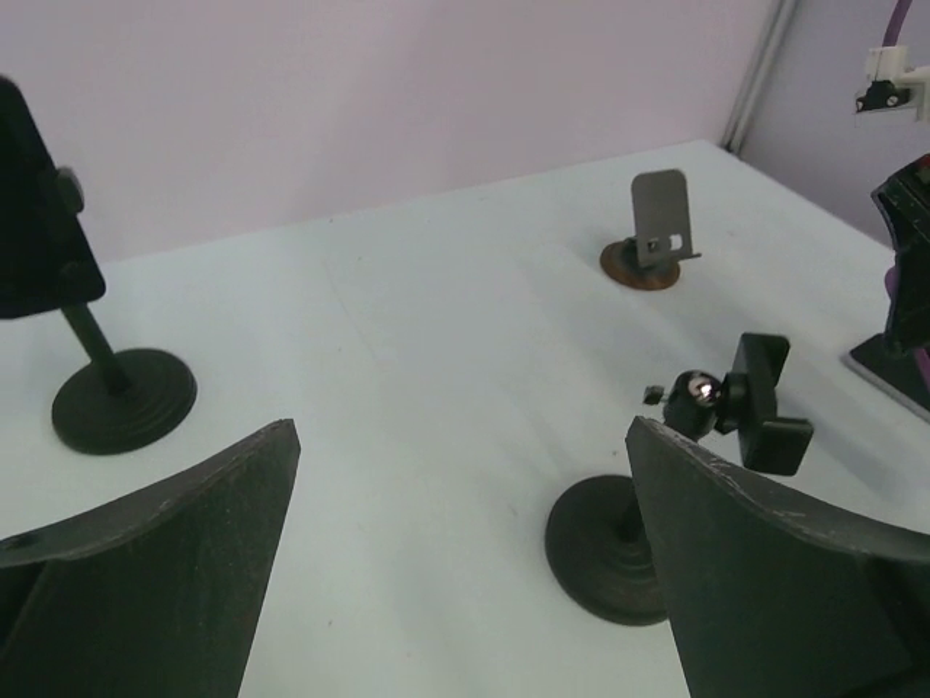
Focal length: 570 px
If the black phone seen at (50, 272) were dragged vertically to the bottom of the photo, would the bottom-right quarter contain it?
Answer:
no
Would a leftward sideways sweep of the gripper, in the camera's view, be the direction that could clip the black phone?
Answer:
yes
